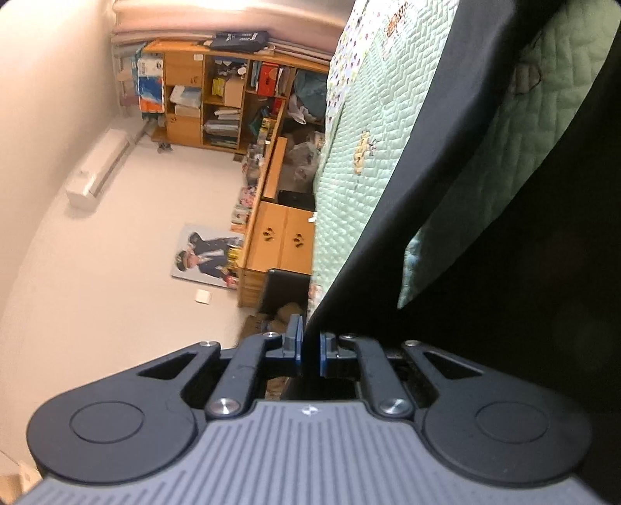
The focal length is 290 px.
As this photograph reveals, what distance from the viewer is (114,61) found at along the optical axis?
183.9 cm

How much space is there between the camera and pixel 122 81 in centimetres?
205.8

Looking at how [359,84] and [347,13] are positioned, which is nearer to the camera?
[359,84]

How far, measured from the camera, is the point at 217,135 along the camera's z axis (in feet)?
7.731

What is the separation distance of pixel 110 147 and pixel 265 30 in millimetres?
1615

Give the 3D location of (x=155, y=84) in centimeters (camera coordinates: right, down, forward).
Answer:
(-129.0, -139.3, 185.3)

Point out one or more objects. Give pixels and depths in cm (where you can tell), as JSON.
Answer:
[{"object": "quilt", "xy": [349, 194], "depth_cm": 56.8}, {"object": "black chair", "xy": [287, 288], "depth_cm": 128.4}, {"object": "low wooden cabinet", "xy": [283, 241], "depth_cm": 150.4}, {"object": "wall air conditioner", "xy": [97, 171], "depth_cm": 178.8}, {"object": "black garment", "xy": [426, 187]}, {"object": "wooden bookshelf", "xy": [184, 69], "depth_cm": 178.7}]

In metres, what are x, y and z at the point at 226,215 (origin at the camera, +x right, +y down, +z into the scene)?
(-0.639, -0.285, 2.132)

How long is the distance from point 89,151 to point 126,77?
2.656 feet

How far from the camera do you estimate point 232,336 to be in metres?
1.692

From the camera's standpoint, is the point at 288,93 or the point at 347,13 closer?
the point at 347,13

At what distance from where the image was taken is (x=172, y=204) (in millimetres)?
2049

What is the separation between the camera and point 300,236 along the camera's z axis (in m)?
1.541

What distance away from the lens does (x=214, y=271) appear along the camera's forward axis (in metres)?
1.866

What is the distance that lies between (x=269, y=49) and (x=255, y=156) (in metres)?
0.883

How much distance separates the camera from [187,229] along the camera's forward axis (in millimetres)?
1970

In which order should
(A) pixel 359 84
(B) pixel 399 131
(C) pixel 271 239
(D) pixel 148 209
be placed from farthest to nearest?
1. (D) pixel 148 209
2. (C) pixel 271 239
3. (A) pixel 359 84
4. (B) pixel 399 131

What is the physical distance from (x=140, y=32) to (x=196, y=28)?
0.578 m
